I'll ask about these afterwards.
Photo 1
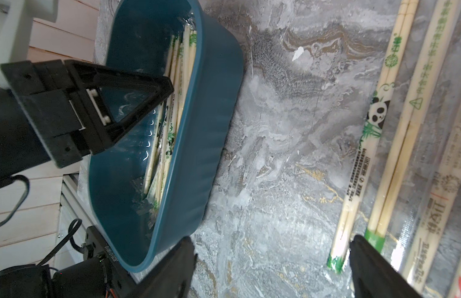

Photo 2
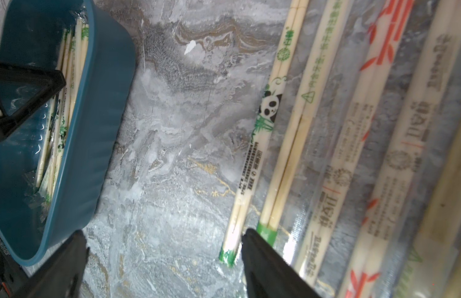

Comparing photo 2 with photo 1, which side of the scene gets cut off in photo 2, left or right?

left

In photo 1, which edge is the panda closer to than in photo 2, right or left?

right

